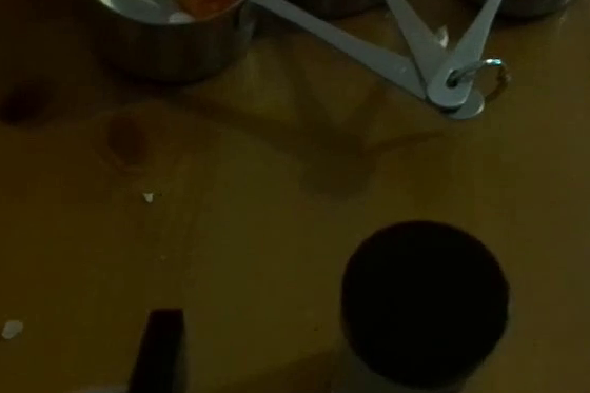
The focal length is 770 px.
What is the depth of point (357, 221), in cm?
31.7
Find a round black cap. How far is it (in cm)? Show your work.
Location: (421, 286)
Opposite edges: (425, 221), (425, 388)
Apparent size = 388 − 221 = 167 px
Actual size ≈ 4.1 cm
Distance = focal length × actual size ÷ apparent size = 770 × 4.1 ÷ 167 = 18.9 cm
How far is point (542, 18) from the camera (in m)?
0.36
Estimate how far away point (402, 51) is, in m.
0.36
